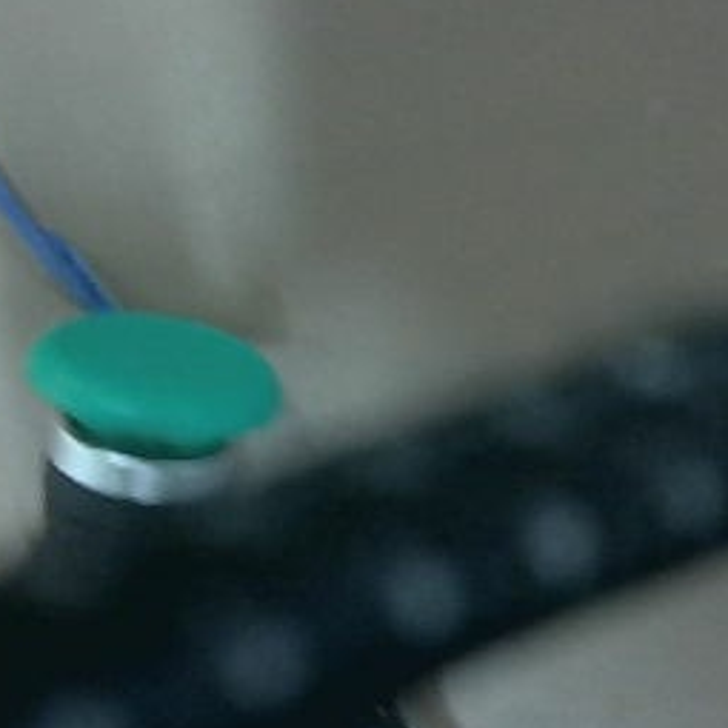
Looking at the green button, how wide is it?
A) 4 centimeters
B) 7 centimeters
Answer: A
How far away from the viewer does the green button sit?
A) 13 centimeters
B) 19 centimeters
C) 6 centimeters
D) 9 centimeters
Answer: B
